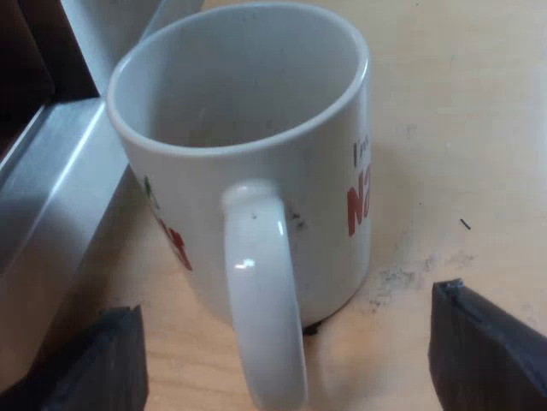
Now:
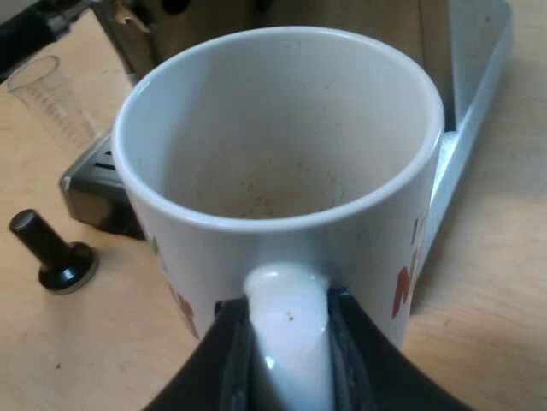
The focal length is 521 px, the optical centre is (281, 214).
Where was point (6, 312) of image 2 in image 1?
out of view
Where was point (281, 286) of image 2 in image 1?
moved
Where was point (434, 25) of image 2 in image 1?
out of view
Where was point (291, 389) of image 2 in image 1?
moved
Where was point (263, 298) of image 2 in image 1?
moved
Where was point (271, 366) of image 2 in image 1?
moved
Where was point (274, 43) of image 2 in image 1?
moved
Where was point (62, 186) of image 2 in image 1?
out of view
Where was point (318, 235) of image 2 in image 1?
moved
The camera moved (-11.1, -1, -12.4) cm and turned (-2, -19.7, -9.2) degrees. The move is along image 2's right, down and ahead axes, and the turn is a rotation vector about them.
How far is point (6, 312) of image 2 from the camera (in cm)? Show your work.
Same point in image 1: out of view, so can't triangulate
Estimated depth ≈ 44.9 cm
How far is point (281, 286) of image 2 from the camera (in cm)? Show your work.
Same point in image 1: it moved, so can't triangulate
Estimated depth ≈ 11.2 cm
